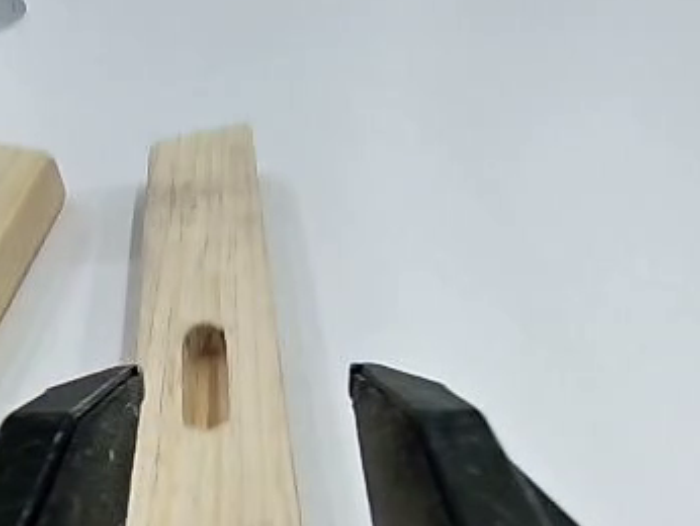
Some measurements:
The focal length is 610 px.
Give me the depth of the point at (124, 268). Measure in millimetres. 195 millimetres
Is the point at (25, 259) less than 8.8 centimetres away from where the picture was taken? No
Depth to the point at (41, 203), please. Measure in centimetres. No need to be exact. 20 centimetres
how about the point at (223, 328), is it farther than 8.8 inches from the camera No
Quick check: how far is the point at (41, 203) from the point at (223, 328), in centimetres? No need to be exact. 9 centimetres
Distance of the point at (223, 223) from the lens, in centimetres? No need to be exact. 19 centimetres
